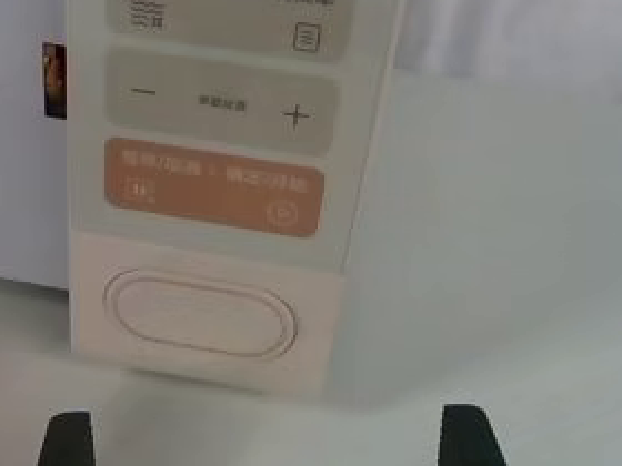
Prompt: What is the real-world size of the button seen at (x=198, y=320) at its longest? Answer in cm. A rough figure will do. Write numbers in words.
Response: Six centimetres

Prompt: What depth does the camera see the button seen at (x=198, y=320) at? Answer in cm. A rough figure will do. Write numbers in words.
Response: Twenty-six centimetres

